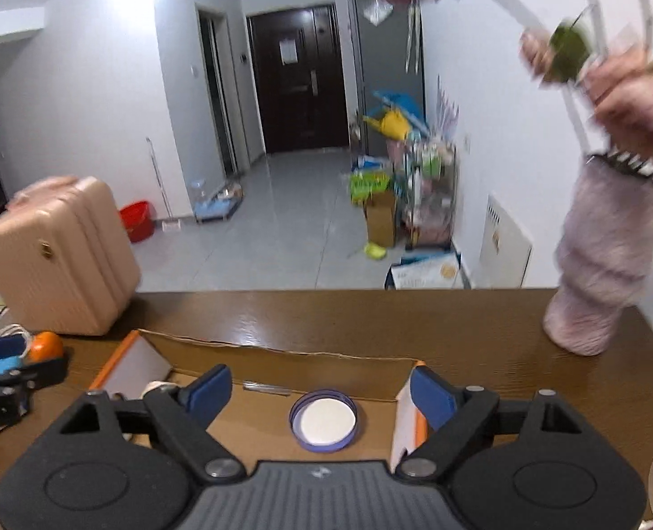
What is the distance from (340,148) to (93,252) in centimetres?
439.0

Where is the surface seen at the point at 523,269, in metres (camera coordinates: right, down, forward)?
(0.637, 0.006, 0.947)

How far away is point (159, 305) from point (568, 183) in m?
0.96

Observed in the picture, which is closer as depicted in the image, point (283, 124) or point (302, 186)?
point (302, 186)

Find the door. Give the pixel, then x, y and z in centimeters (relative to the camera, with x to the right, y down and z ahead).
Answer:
[292, 75], at (-44.5, -257.7, 398.4)

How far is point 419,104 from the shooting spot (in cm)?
246.7

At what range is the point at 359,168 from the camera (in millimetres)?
2747

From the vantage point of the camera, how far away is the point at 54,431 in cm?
5.7

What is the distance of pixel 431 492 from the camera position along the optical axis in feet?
0.16

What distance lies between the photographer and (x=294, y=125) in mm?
4366

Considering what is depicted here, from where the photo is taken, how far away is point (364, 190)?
102.35 inches

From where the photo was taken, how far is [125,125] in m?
2.27

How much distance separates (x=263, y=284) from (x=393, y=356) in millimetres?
1597

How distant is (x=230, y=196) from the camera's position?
9.742 feet

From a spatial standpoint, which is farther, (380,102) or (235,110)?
(235,110)

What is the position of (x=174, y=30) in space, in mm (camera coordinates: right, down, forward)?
(-1277, -2052, 2120)

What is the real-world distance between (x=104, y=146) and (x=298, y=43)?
2.82m

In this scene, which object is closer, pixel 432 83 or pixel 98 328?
pixel 98 328
